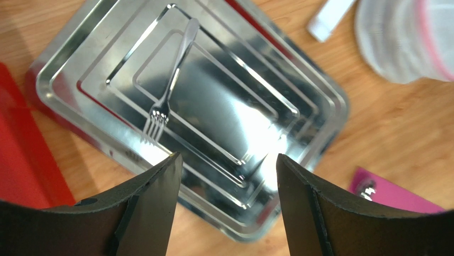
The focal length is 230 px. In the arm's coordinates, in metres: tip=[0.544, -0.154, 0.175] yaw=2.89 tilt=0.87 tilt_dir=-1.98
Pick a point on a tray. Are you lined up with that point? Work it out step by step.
Tray: pixel (320, 96)
Going straight down, the gripper lands at: (208, 141)
Error right in the image ≈ 0.161 m
Error up in the image ≈ 0.066 m
Image right, in the arm's axes = (cos(yaw), sin(yaw)) = (cos(2.89), sin(2.89)) = (-0.969, 0.249)
Image up, in the arm's axes = (-sin(yaw), cos(yaw)) = (-0.249, -0.969)
Move = error right × image right + error up × image up = 0.161 × (-0.969, 0.249) + 0.066 × (-0.249, -0.969) = (-0.172, -0.024) m
Target = tip + move = (0.544, -0.154) + (-0.172, -0.024) = (0.372, -0.178) m
Distance to move = √((-0.172)² + (-0.024)²) = 0.174 m
Lined up (within 0.02 m)? 0.174 ≥ 0.02, so no
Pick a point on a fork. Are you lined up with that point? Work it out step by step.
Fork: pixel (169, 91)
Going straight down, the gripper lands at: (208, 141)
Error right in the image ≈ -0.049 m
Error up in the image ≈ 0.065 m
Image right, in the arm's axes = (cos(yaw), sin(yaw)) = (cos(2.89), sin(2.89)) = (-0.969, 0.249)
Image up, in the arm's axes = (-sin(yaw), cos(yaw)) = (-0.249, -0.969)
Move = error right × image right + error up × image up = -0.049 × (-0.969, 0.249) + 0.065 × (-0.249, -0.969) = (0.031, -0.075) m
Target = tip + move = (0.544, -0.154) + (0.031, -0.075) = (0.575, -0.229) m
Distance to move = √(0.031² + (-0.075)²) = 0.081 m
Lined up (within 0.02 m)? 0.081 ≥ 0.02, so no
